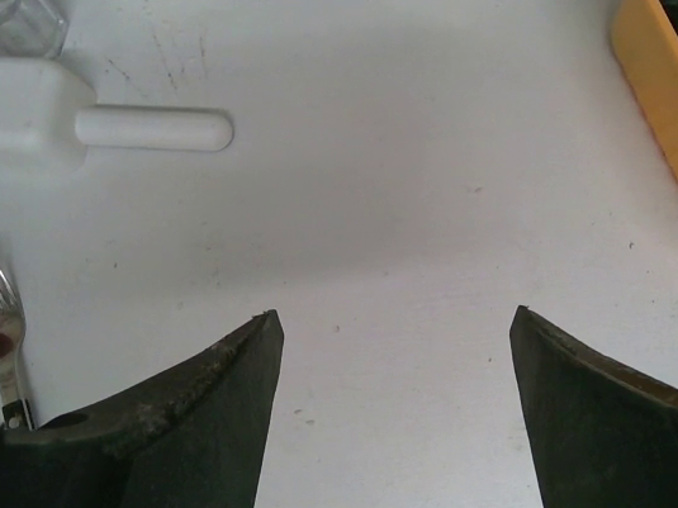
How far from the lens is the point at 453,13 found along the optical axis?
1.129 ft

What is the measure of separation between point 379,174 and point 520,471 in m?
0.199

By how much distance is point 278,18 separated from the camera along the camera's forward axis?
1.164 ft

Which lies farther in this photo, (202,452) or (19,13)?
(19,13)

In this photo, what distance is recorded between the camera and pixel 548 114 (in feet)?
1.060

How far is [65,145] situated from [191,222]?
0.310 ft

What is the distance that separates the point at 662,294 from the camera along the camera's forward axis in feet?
0.961

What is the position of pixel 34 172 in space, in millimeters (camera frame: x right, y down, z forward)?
(-204, -55, 342)

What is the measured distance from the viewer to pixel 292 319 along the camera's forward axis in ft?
1.016

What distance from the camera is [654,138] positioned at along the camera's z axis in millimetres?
313

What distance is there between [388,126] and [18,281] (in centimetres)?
26.2

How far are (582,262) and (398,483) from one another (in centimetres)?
17.4

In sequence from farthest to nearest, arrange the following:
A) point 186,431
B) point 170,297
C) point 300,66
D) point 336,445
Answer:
1. point 300,66
2. point 170,297
3. point 336,445
4. point 186,431

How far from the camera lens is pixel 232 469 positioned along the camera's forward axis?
10.6cm

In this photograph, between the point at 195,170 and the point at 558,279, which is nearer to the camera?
the point at 558,279

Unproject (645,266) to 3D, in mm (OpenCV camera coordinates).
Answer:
(191, 8, 297)

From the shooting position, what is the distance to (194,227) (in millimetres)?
328

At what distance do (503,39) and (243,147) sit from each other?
19.4 cm

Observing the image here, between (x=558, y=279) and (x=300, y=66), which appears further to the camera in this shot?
(x=300, y=66)

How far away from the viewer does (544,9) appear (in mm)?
339

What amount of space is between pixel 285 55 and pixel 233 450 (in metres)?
0.303

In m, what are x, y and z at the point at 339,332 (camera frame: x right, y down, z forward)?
(0.000, 0.048, 0.306)

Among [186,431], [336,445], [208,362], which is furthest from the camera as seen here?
[336,445]
